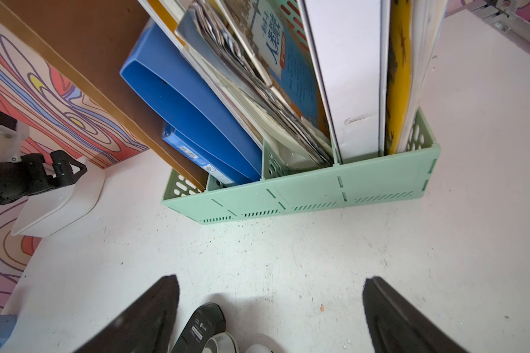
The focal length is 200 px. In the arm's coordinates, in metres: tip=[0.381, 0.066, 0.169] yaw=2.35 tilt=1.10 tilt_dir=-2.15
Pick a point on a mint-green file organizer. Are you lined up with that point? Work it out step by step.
Mint-green file organizer: pixel (387, 178)
Spot straight below the gripper: (332, 307)
Error right in the picture ≈ 0.081 m
Error up in the picture ≈ 0.101 m
Picture right, in the arm's axes = (cos(yaw), sin(yaw)) = (cos(2.35), sin(2.35)) = (-0.703, 0.711)
Picture up, in the arm's axes = (-sin(yaw), cos(yaw)) = (-0.711, -0.703)
Move = error right × picture right + error up × picture up = 0.081 × (-0.703, 0.711) + 0.101 × (-0.711, -0.703) = (-0.129, -0.013) m
Target = tip + move = (0.381, 0.066) + (-0.129, -0.013) = (0.252, 0.053) m
Distance to move = √((-0.129)² + (-0.013)²) = 0.130 m
Lined up (within 0.02 m)? 0.130 ≥ 0.02, so no
